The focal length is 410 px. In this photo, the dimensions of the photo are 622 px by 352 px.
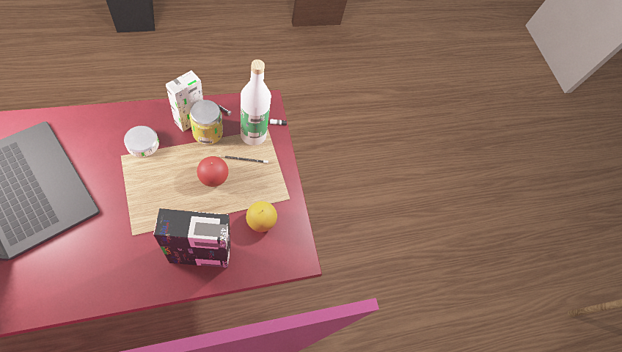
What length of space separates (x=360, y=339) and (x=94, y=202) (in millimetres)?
1206

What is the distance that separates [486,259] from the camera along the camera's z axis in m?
2.00

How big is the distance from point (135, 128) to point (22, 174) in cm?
29.2

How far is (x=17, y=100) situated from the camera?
198.2 cm

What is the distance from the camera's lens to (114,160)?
3.643 ft

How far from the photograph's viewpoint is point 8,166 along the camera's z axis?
41.12 inches

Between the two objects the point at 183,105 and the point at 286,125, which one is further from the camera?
the point at 286,125

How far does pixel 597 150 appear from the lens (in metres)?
2.43

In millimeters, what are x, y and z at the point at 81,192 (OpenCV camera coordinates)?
(-584, 42, 1046)

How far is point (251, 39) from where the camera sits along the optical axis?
2.39 metres

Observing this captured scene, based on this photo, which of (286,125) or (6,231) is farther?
(286,125)

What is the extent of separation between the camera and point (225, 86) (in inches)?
87.11

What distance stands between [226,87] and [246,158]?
116.0 cm

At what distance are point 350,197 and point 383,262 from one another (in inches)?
13.74

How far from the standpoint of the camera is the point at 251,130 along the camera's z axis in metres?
1.12

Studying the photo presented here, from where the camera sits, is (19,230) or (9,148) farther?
(9,148)

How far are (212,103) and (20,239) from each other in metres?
0.56

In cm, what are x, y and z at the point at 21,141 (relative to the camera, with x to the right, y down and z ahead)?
(-76.0, -9.2, 108.1)

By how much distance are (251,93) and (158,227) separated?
39.0cm

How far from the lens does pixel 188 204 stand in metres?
1.09

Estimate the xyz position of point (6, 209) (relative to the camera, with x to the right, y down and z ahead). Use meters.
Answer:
(-0.738, 0.081, 0.999)
